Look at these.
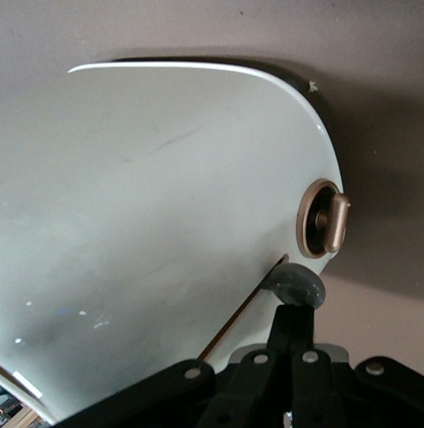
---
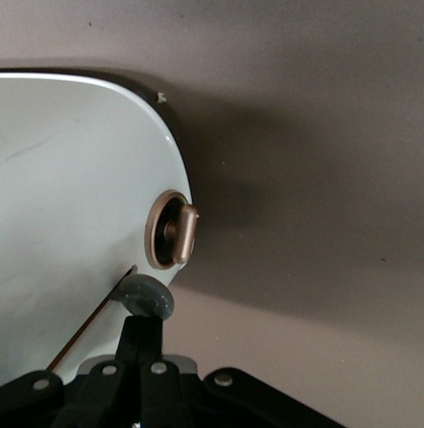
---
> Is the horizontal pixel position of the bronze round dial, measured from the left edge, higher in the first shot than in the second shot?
Yes.
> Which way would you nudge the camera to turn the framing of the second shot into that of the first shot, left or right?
Left.
